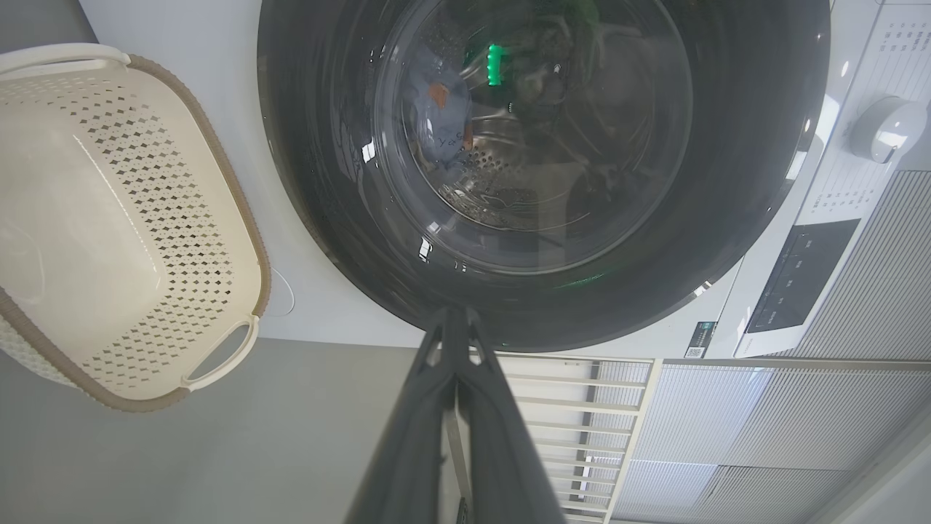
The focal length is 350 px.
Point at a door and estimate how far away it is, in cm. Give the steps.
Location: (328, 183)
Edges: (281, 176), (785, 176)
Apparent span = 785 - 281 = 504 px
Real span: about 44.1 cm
Depth = focal length * real span / apparent span = 350 * 44.1 / 504 = 30.6 cm
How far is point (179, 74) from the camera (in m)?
0.342
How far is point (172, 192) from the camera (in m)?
0.389
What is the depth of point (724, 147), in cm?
28.3
